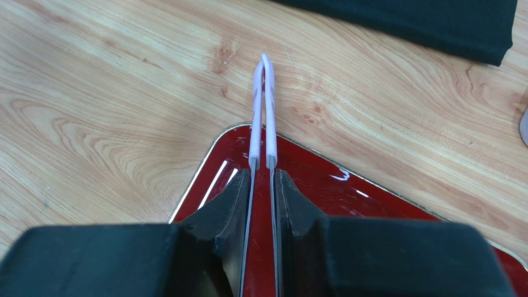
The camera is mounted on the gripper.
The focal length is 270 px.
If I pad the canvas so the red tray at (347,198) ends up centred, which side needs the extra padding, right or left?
right
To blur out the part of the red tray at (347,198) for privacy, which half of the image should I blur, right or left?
right
